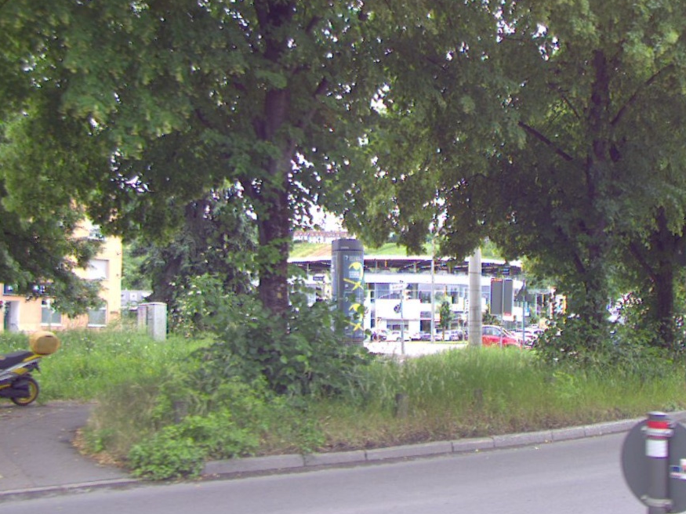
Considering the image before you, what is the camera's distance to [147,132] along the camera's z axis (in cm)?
882

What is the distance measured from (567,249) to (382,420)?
787 centimetres

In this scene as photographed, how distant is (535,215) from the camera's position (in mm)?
16200

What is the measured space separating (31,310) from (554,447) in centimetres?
5587

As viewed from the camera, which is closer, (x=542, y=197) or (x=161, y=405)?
(x=161, y=405)

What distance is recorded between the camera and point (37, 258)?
22326mm

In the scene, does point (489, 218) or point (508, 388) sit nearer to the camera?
point (508, 388)

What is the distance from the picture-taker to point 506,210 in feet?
57.6

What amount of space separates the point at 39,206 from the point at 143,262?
1563cm

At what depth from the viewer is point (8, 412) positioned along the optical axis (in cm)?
1066

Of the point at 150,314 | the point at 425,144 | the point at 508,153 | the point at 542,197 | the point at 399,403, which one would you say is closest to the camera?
the point at 399,403

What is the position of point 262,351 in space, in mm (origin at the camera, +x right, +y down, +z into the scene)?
(-1078, 1204, 10155)

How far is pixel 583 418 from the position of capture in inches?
450

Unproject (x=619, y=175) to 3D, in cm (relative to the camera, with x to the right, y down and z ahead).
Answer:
(553, -157, 1590)

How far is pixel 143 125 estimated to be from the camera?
8.54 meters

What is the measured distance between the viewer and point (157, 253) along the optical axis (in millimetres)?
28593

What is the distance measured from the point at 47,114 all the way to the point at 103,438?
4.42m

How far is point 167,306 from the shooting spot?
97.3 feet

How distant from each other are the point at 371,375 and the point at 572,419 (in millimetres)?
3073

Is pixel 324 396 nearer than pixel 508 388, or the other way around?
pixel 324 396

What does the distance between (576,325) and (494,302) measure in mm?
19517

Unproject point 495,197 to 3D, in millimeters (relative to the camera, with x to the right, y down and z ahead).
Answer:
(3247, -1216, 16828)

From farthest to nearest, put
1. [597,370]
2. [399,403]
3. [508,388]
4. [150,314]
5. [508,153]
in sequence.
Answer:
[150,314]
[508,153]
[597,370]
[508,388]
[399,403]
